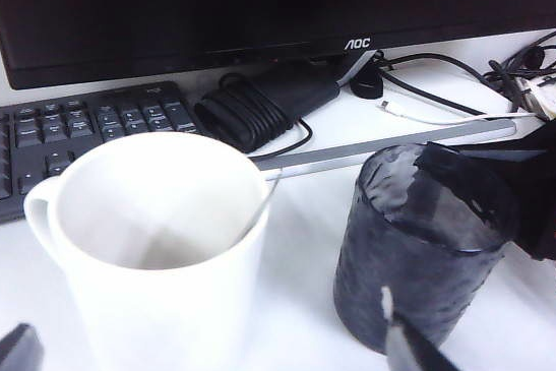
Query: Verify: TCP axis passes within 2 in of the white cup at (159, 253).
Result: nope
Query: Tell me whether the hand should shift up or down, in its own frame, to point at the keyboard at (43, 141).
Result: For pointing at the keyboard at (43, 141), the required vertical shift in the gripper's own frame is down.
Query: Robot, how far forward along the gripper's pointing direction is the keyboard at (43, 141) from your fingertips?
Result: Around 25.9 cm forward.
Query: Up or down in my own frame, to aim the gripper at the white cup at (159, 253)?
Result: In gripper coordinates, the vertical direction toward the white cup at (159, 253) is down.
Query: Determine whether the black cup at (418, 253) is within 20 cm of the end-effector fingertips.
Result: yep
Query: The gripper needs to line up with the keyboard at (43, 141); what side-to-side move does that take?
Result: About 16.1 cm to the left, I think.
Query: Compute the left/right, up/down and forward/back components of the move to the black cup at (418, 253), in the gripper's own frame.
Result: Shift 8.0 cm to the right, 5.9 cm down and 9.0 cm forward.
